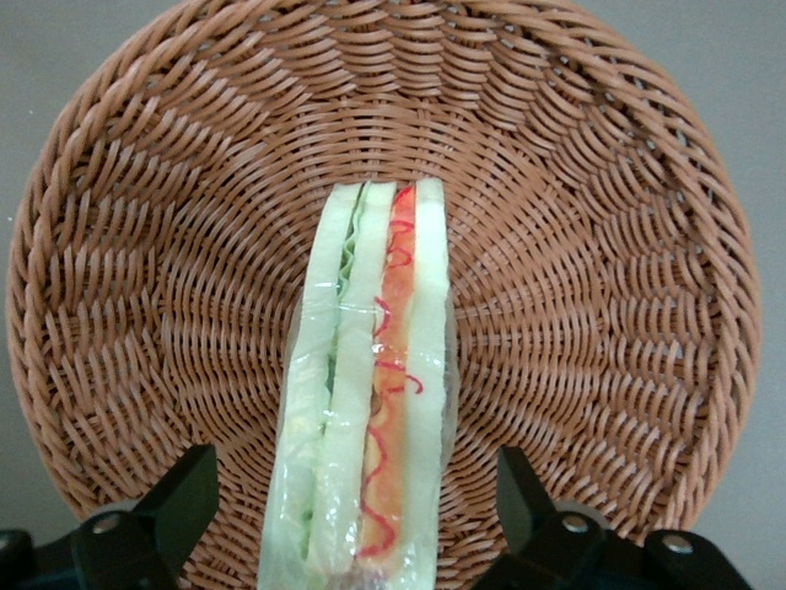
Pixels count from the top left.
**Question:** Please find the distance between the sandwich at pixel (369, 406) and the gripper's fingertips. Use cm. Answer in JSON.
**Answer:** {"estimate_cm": 2.9}

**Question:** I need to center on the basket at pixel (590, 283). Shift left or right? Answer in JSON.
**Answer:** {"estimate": "right"}

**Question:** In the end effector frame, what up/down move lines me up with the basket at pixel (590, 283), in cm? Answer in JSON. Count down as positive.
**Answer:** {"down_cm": -5.1}

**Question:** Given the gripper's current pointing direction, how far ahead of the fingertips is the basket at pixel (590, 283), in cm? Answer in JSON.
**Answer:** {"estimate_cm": 6.4}

